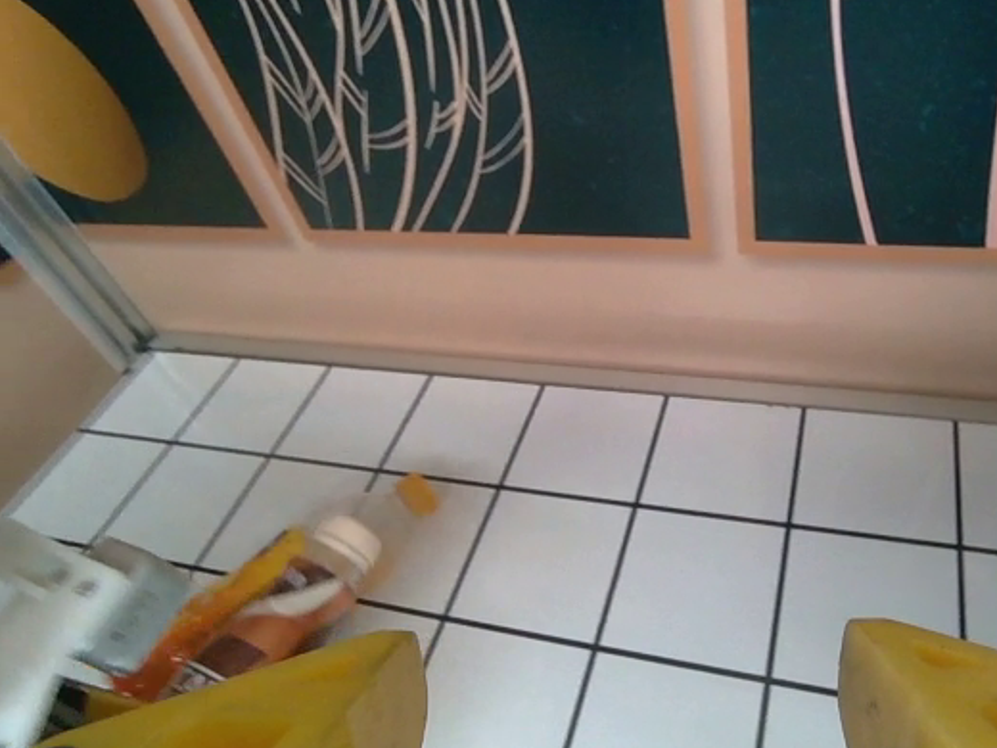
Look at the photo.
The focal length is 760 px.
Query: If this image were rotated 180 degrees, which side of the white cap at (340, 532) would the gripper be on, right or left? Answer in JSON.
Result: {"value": "left"}
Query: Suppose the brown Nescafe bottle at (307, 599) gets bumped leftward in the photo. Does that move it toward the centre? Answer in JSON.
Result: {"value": "no"}
